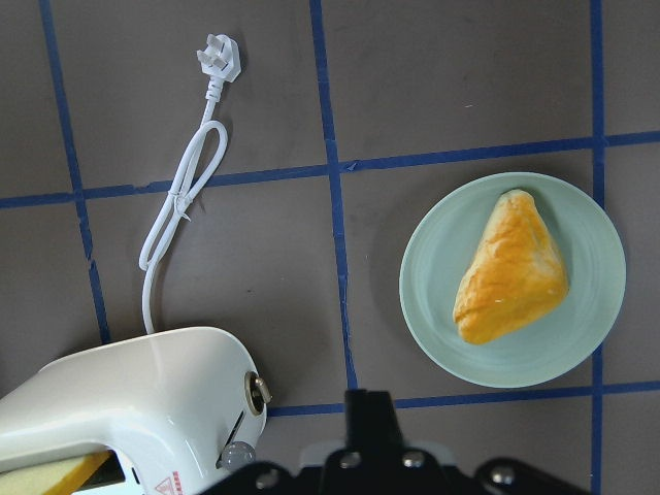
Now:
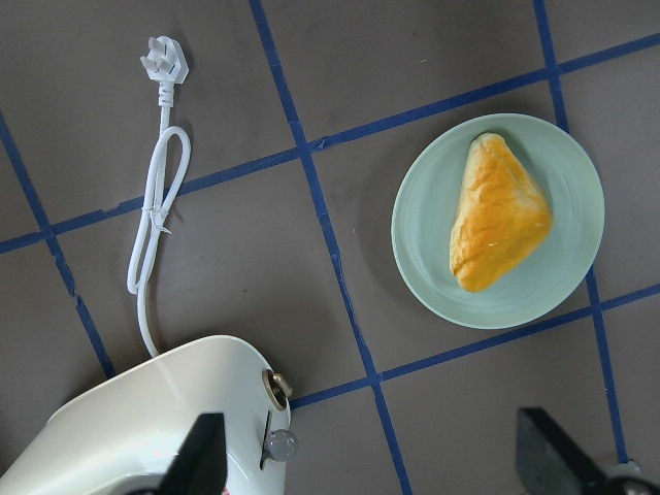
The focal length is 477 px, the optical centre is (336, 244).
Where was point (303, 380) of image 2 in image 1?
[286, 390]
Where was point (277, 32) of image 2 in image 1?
[332, 51]
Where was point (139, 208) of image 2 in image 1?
[166, 191]
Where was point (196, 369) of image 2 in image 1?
[182, 356]
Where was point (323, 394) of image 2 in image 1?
[302, 409]
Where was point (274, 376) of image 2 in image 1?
[257, 380]
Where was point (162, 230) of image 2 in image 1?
[182, 216]
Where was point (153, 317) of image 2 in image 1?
[157, 295]
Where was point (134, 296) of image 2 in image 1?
[143, 272]
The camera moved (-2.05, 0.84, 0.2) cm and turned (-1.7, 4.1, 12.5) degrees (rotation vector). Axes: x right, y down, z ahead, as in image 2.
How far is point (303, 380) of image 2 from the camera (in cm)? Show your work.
Same point in image 1: (286, 390)
Lens distortion: small
Without the rotation = (286, 390) rotated by (1.7, -4.1, -12.5) degrees = (283, 387)
Parallax in x = 283 − 303 = -20 px
Pixels from centre = 283 − 336 = -53 px
Depth = (focal length × move right − pixels from centre × move ahead) ÷ parallax = (477 × (-2.05) − (-53) × 0.2) ÷ (-20) = (-977.85 − (-10.6)) ÷ (-20) = -967.25 ÷ (-20) = 48.4 cm
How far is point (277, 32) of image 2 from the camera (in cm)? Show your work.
Same point in image 1: (332, 51)
Lens distortion: small
Without the rotation = (332, 51) rotated by (1.7, -4.1, -12.5) degrees = (254, 42)
Parallax in x = 254 − 277 = -23 px
Pixels from centre = 254 − 336 = -82 px
Depth = (focal length × move right − pixels from centre × move ahead) ÷ parallax = (477 × (-2.05) − (-82) × 0.2) ÷ (-23) = (-977.85 − (-16.4)) ÷ (-23) = -961.45 ÷ (-23) = 41.8 cm
